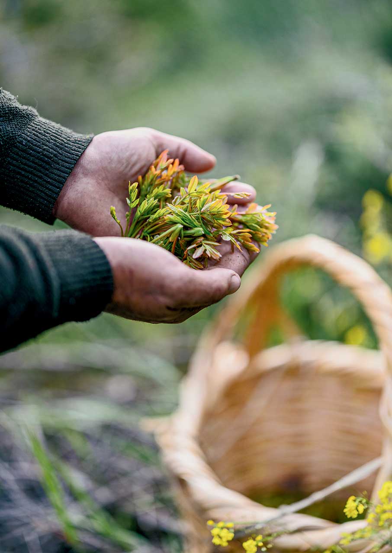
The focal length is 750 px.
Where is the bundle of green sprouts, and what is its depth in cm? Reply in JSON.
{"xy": [191, 215], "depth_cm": 62.2}
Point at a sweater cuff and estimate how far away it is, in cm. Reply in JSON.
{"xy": [43, 166], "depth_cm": 68.9}
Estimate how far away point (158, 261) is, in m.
0.58
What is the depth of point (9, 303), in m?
0.55
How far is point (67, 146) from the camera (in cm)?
70.2
